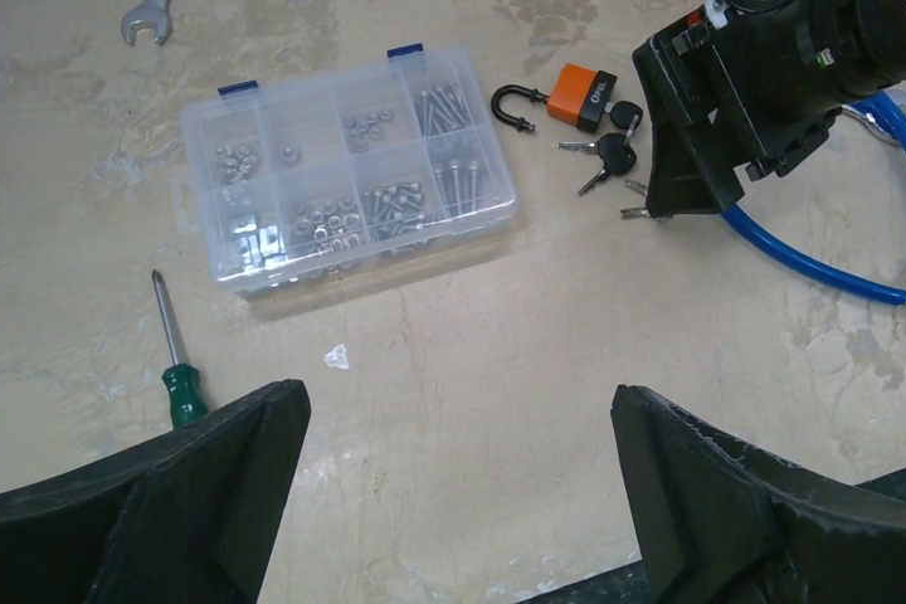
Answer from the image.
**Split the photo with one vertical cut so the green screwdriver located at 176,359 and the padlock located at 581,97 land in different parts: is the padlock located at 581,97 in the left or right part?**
right

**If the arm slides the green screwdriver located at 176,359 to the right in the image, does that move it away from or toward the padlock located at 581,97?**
toward

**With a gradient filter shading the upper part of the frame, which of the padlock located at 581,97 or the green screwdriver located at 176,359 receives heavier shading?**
the padlock

